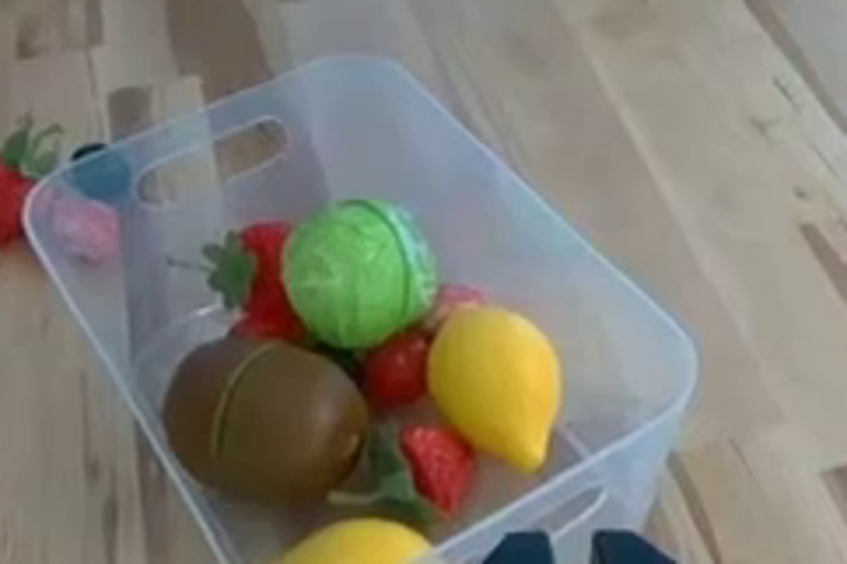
the brown fruit distance from lens (mm) = 353
the yellow lemon at pixel x=495, y=362 distance from lens (mm) = 329
the brown fruit physical width (mm) = 66
the yellow lemon at pixel x=495, y=362_width (mm) = 42
